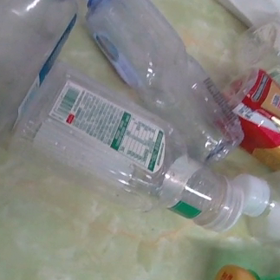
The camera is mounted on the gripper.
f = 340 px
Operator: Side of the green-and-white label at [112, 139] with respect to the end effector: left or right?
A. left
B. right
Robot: A.
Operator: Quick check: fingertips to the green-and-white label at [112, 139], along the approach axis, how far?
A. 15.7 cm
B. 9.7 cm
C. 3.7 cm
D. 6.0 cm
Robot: B.
